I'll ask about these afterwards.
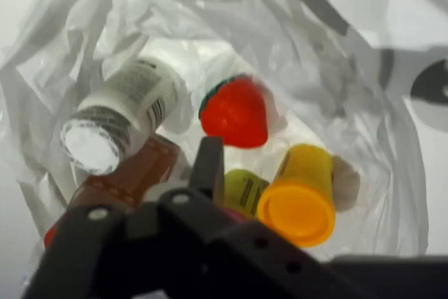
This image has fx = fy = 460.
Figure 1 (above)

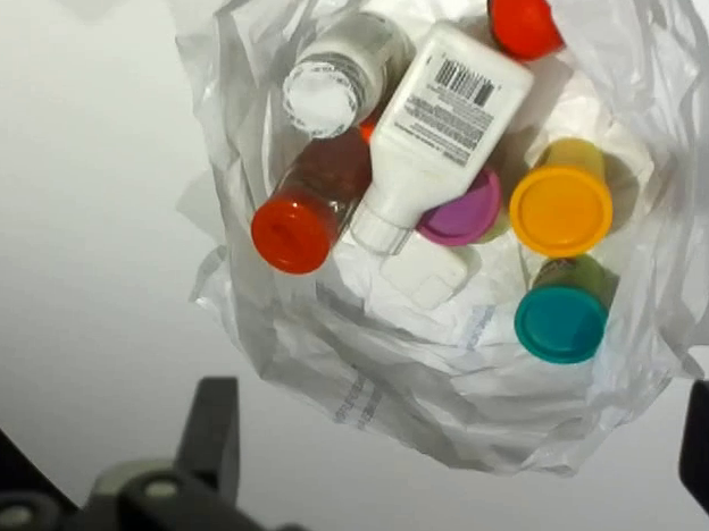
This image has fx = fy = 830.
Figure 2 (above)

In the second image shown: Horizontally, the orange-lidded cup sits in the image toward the right.
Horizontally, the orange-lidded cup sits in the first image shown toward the right.
